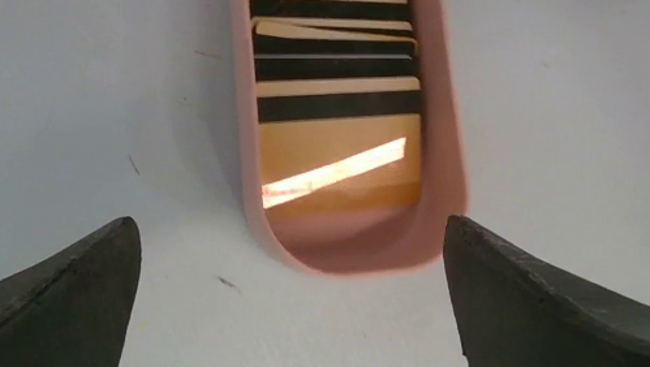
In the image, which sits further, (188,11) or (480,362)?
(188,11)

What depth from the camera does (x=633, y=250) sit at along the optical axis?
342 mm

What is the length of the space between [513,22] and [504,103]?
0.052 m

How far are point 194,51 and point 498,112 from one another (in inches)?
6.87

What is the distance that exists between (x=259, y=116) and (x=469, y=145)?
0.126 m

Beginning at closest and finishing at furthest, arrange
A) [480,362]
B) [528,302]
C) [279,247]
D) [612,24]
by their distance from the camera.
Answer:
1. [528,302]
2. [480,362]
3. [279,247]
4. [612,24]

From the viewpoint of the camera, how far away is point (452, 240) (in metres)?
0.145

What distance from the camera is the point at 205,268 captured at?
0.265 m

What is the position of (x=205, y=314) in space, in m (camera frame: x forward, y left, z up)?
(0.262, 0.056, -0.061)

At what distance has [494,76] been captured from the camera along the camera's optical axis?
32.9 cm

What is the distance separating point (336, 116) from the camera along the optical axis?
273mm

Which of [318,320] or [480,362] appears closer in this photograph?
[480,362]

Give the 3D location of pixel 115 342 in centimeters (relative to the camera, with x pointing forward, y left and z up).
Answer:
(12.8, 4.9, -3.7)

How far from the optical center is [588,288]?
0.099 m

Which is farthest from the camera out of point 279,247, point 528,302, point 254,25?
point 254,25

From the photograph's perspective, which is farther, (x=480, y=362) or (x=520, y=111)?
(x=520, y=111)

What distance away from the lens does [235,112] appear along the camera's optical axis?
0.279 meters

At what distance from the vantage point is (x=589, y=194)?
13.31 inches

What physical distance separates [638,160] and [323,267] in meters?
0.224

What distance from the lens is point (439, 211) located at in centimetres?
28.0

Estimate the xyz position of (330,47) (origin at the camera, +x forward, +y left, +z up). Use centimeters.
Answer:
(27.5, -0.2, 6.7)

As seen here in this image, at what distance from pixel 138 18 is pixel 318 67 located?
0.304 ft

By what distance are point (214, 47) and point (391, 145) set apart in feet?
0.337
